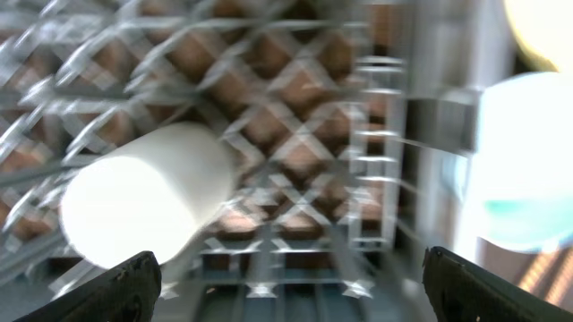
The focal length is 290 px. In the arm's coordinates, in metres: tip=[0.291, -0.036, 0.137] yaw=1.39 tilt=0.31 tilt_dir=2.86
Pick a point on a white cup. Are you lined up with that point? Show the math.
White cup: at (146, 196)
Spot straight below the gripper: (281, 177)
Error right in the picture ≈ -0.061 m
Error up in the picture ≈ 0.012 m, ignoring height (the point only appears below the landing spot because of the viewpoint)
Picture right, in the arm's axes = (cos(yaw), sin(yaw)) = (cos(1.39), sin(1.39)) = (0.180, 0.984)
Picture up, in the arm's axes = (-sin(yaw), cos(yaw)) = (-0.984, 0.180)
Move = error right × picture right + error up × picture up = -0.061 × (0.180, 0.984) + 0.012 × (-0.984, 0.180) = (-0.023, -0.058) m
Target = tip + move = (0.291, -0.036) + (-0.023, -0.058) = (0.268, -0.094) m
Length of the move = √((-0.023)² + (-0.058)²) = 0.062 m
Lined up (within 0.02 m)? 0.062 ≥ 0.02, so no
